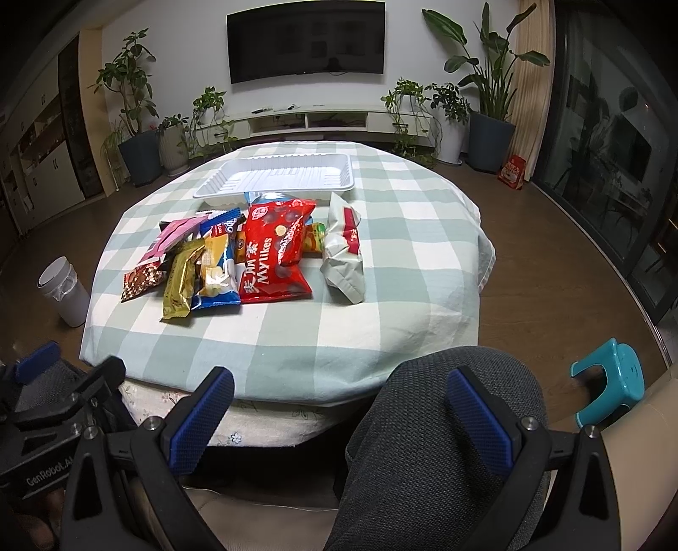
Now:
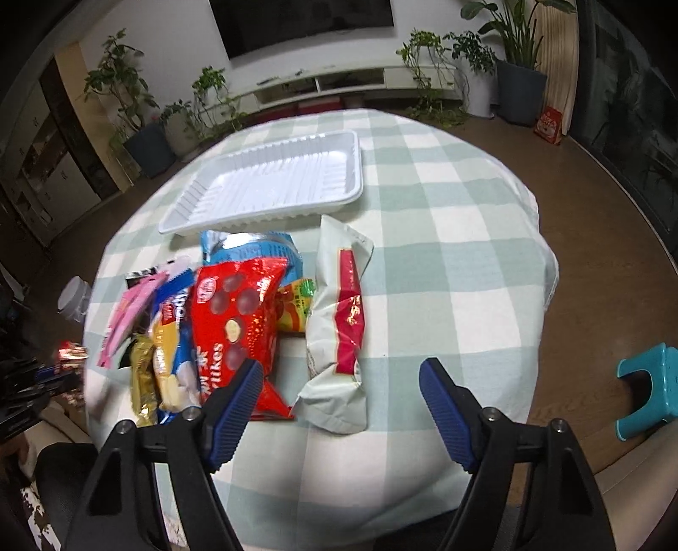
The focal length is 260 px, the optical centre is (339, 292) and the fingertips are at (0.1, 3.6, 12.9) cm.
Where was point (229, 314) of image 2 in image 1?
[278, 222]
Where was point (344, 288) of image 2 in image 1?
[347, 224]
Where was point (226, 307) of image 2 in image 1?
[276, 219]
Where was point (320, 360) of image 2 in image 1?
[336, 249]
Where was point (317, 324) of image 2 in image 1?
[332, 237]
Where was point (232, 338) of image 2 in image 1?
[280, 234]
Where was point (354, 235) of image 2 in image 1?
[350, 206]
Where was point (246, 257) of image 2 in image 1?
[287, 200]
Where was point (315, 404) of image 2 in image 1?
[335, 266]
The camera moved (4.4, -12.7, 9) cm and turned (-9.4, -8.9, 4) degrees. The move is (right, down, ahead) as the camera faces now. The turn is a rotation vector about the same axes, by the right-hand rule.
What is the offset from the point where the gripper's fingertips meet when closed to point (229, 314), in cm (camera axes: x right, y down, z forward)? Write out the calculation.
Match in image 1: (278, 222)
Lens distortion: small
With the camera's turn undone = (278, 222) rotated by (9.4, 8.9, -4) degrees = (311, 179)
Disparity in y = 179 - 314 = -135 px
Pixels from centre = 179 - 292 = -113 px
Depth = (focal length * move down - pixels from centre * move ahead) / disparity = (260 * (-12.7) - (-113) * 9) / (-135) = (-3302 - (-1017)) / (-135) = -2285 / (-135) = 16.9 cm
Right of the camera ≈ -7.7 cm
Down from the camera ≈ 1.5 cm
From the fingertips = (right, down, depth) - fingertips = (-7.7, 1.5, 16.9) - (0.1, 3.6, 12.9) = (-7.8, -2.1, 4.0) cm
If I closed now, would that point be between the fingertips? no
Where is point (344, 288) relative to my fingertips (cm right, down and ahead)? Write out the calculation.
Match in image 1: (347, 224)
Lens distortion: small
With the camera's turn undone = (347, 224) rotated by (9.4, 8.9, -4) degrees = (383, 172)
Disparity in y = 172 - 288 = -116 px
Pixels from centre = 172 - 292 = -120 px
Depth = (focal length * move down - pixels from centre * move ahead) / disparity = (260 * (-12.7) - (-120) * 9) / (-116) = (-3302 - (-1080)) / (-116) = -2222 / (-116) = 19.2 cm
Right of the camera = (x - centre x) * depth / focal length = (344 - 339) * 19.2 / 260 = 0.4 cm
Down from the camera = (y - centre y) * depth / focal length = (288 - 292) * 19.2 / 260 = -0.3 cm
From the fingertips = (right, down, depth) - fingertips = (0.4, -0.3, 19.2) - (0.1, 3.6, 12.9) = (0.3, -3.9, 6.3) cm
If I closed now, would that point be between the fingertips? no
